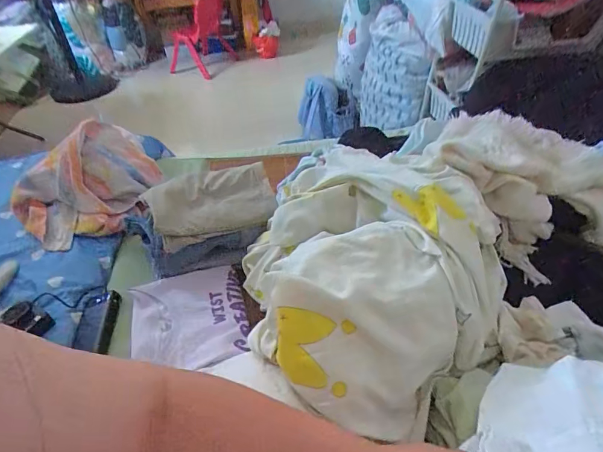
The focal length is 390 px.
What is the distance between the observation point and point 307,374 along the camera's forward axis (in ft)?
1.39

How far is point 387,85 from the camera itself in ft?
5.57

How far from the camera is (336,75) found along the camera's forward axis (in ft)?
7.89

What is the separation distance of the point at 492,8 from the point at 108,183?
1141 millimetres

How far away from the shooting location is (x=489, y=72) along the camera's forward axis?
4.030 ft

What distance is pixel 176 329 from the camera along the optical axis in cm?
71.2

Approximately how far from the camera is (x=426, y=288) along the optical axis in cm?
45.7

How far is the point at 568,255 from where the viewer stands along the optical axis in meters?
0.70

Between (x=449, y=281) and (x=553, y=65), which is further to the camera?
(x=553, y=65)

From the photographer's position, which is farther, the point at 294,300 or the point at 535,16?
the point at 535,16

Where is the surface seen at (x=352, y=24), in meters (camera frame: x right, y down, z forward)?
(0.289, -1.156, 2.244)

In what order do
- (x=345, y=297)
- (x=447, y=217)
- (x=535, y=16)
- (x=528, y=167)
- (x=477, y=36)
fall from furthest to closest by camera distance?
(x=477, y=36), (x=535, y=16), (x=528, y=167), (x=447, y=217), (x=345, y=297)

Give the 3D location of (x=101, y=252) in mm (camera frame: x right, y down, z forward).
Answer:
(-459, 60, 864)

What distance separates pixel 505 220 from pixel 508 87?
0.80 m

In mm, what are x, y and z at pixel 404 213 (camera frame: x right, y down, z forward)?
(149, -19, 574)

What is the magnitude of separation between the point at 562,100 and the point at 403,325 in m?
1.18

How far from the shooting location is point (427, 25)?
1365 mm

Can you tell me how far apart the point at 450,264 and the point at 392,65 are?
1.32 metres

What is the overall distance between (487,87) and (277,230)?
3.205 feet

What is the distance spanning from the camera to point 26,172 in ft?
3.35

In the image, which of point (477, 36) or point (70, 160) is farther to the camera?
point (477, 36)

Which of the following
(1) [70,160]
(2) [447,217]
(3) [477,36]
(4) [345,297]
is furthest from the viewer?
(3) [477,36]

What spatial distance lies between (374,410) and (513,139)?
53.4 cm
